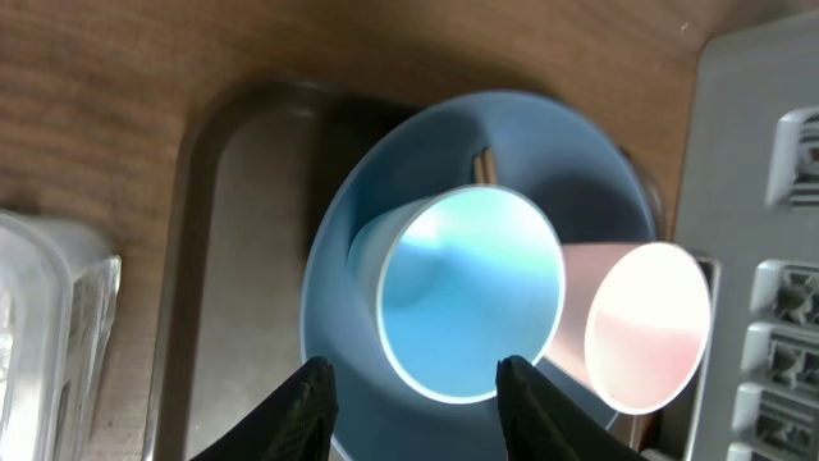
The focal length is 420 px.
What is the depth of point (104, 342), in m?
0.168
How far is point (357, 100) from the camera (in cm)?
21.4
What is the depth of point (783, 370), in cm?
25.5
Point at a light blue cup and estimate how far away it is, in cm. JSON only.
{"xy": [456, 256], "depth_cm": 22.2}
